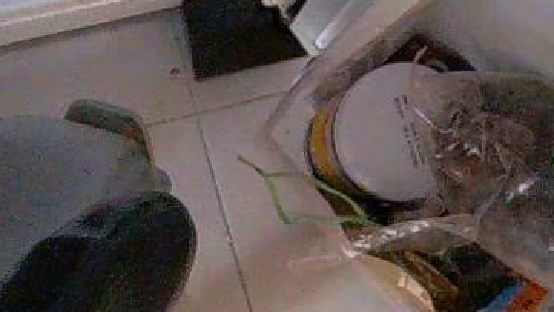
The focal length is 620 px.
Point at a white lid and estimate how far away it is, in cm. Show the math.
Location: (379, 149)
Edge pixels: (382, 198), (386, 65)
Span in pixels = sqrt((386 - 382)**2 + (198 - 65)**2) = 133 px
Real span ~ 7.5 cm
Depth = focal length * real span / span in pixels = 620 * 7.5 / 133 = 35.0 cm
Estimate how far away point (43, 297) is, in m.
0.068
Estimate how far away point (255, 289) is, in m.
0.539
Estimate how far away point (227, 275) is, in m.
0.538
